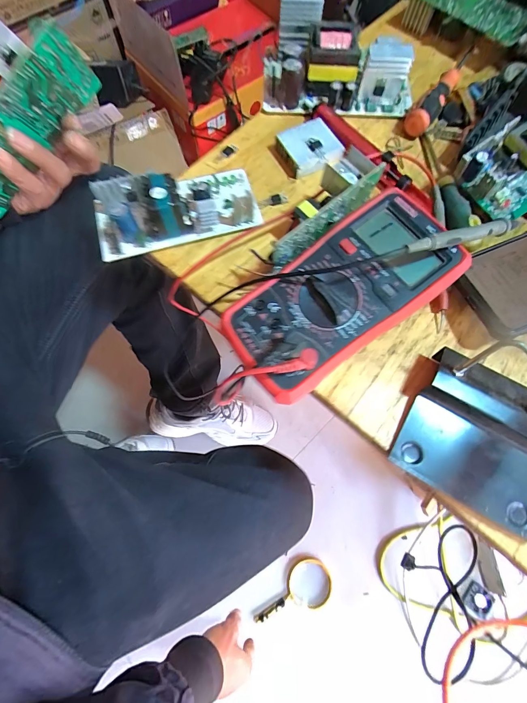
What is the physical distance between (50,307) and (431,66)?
0.528 metres

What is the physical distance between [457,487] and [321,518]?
0.553 metres

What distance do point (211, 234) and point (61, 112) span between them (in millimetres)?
168

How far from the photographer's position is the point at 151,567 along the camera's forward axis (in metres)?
0.320

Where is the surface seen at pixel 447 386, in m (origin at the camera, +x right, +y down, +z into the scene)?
(0.135, 0.026, 0.238)

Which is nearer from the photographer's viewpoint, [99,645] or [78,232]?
[99,645]

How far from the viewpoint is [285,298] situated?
9.62 inches

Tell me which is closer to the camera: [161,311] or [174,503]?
[174,503]

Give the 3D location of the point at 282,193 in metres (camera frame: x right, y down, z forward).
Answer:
(0.019, -0.157, 0.323)

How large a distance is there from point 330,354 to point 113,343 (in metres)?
0.720

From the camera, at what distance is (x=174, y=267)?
297 millimetres

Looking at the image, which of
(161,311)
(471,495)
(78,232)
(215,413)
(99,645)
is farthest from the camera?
(215,413)

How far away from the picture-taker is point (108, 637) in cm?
30.4

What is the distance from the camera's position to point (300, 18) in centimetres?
34.3

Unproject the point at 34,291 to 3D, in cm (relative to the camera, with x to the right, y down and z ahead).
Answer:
(-24.8, -6.5, 35.1)

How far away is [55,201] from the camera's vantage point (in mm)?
346

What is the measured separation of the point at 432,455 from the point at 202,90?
0.837 metres

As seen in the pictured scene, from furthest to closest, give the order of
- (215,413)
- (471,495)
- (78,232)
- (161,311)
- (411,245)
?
1. (215,413)
2. (161,311)
3. (78,232)
4. (471,495)
5. (411,245)

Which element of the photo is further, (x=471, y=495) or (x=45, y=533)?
(x=45, y=533)

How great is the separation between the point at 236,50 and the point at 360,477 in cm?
105.9

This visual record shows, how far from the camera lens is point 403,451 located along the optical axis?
245 mm

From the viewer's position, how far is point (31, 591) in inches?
11.53

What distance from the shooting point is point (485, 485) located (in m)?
0.237
